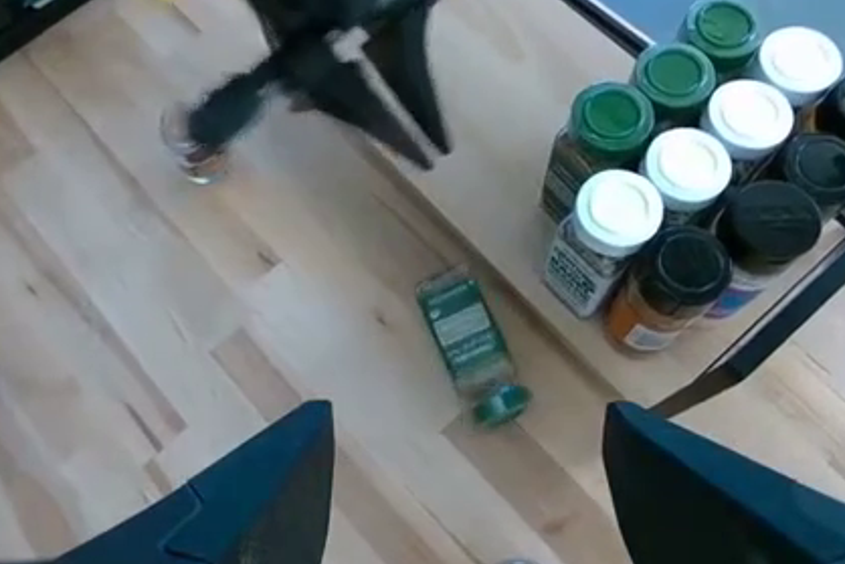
pointing at the green-lidded spice jar near (603, 140): required horizontal and vertical move
A rough figure will do. Reply in plain English.
Answer: Approximately 93 mm to the right and 21 mm up.
Sideways adjustment for the white lid near (621, 205)? A rough figure will do. Reply in plain English.
Answer: 98 mm to the right or so.
